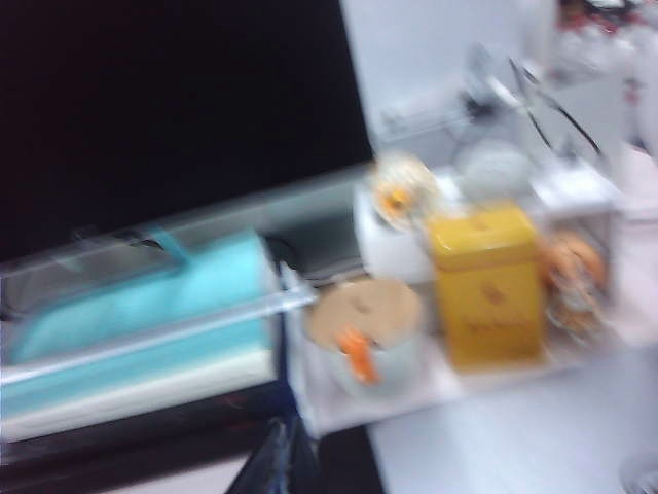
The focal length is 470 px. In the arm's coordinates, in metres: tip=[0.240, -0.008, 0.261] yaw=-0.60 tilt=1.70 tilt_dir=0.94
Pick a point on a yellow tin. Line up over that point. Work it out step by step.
Yellow tin: pixel (485, 285)
Where the gripper would land: below the picture
Gap right in the picture ≈ 0.099 m
Gap up in the picture ≈ 0.273 m
Picture right, in the arm's axes = (cos(yaw), sin(yaw)) = (cos(-0.60), sin(-0.60)) = (0.825, -0.565)
Picture up, in the arm's axes = (-sin(yaw), cos(yaw)) = (0.565, 0.825)
Move = gap right * picture right + gap up * picture up = 0.099 * (0.825, -0.565) + 0.273 * (0.565, 0.825) = (0.236, 0.169) m
Target = tip + move = (0.240, -0.008) + (0.236, 0.169) = (0.476, 0.161) m
Distance to move = sqrt(0.236^2 + 0.169^2) = 0.290 m
Lined up already (within 0.02 m)? 0.290 >= 0.02, so no
